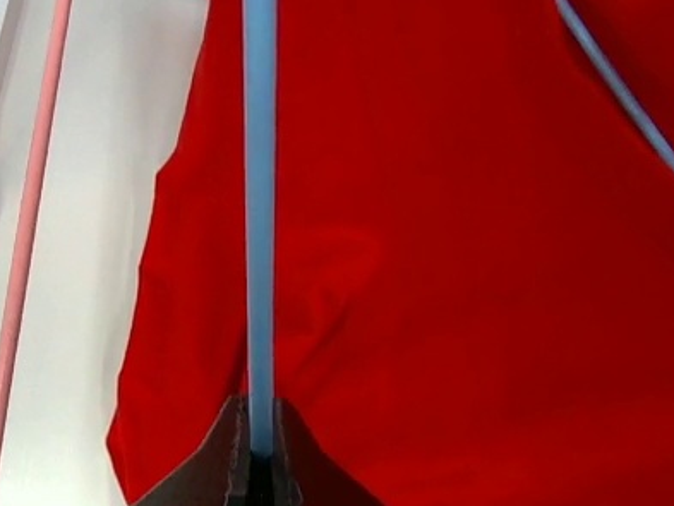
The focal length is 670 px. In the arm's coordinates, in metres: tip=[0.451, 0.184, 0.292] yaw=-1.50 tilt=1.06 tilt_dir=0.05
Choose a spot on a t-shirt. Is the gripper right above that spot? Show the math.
T-shirt: at (529, 333)
Where the gripper would land: (254, 438)
Offset right in the image ≈ 0.106 m
Offset up in the image ≈ 0.035 m
Image right, in the arm's axes = (cos(yaw), sin(yaw)) = (cos(-1.50), sin(-1.50)) = (0.071, -0.997)
Image up, in the arm's axes = (-sin(yaw), cos(yaw)) = (0.997, 0.071)
Move = offset right * image right + offset up * image up = 0.106 * (0.071, -0.997) + 0.035 * (0.997, 0.071) = (0.042, -0.103) m
Target = tip + move = (0.451, 0.184) + (0.042, -0.103) = (0.493, 0.081) m
Distance to move = sqrt(0.042^2 + (-0.103)^2) = 0.111 m
Lined up (within 0.02 m)? 0.111 >= 0.02, so no
